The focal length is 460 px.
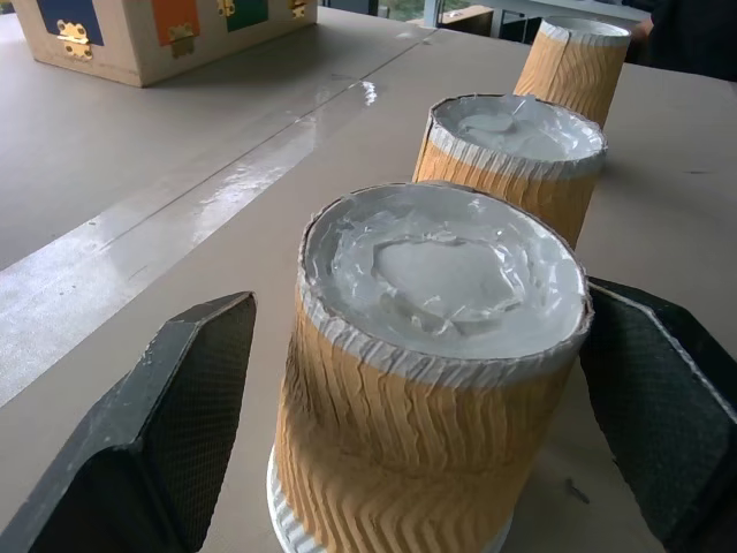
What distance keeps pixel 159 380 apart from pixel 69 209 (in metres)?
0.224

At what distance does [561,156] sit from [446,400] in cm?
9.3

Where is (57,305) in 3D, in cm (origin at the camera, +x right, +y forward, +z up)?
(-12.8, 18.4, -1.1)

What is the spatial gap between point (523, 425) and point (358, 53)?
504 millimetres

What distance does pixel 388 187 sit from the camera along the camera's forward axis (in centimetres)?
10.5

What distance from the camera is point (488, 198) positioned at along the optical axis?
10.5 cm

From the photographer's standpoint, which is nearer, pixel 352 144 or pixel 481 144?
pixel 481 144

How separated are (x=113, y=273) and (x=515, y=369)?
0.625 feet

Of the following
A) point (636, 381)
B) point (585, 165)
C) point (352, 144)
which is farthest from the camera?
point (352, 144)

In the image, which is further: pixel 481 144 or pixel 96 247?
pixel 96 247

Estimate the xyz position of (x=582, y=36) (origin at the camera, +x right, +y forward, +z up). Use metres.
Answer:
(0.120, 0.253, 0.137)

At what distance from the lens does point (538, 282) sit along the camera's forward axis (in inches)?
3.41

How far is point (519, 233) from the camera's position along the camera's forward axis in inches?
3.86

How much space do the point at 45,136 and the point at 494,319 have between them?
34.4 centimetres

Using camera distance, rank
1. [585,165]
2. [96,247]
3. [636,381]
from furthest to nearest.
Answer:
[96,247] → [585,165] → [636,381]

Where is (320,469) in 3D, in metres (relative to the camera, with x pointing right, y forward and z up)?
(-0.009, 0.087, -0.036)

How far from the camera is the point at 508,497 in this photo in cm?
9.2

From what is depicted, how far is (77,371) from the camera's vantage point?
6.30 inches

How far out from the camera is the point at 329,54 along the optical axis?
48.5 cm

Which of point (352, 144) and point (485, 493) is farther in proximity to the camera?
point (352, 144)

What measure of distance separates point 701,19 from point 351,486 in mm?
1088

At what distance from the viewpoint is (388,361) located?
71 mm

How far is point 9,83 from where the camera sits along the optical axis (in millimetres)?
370
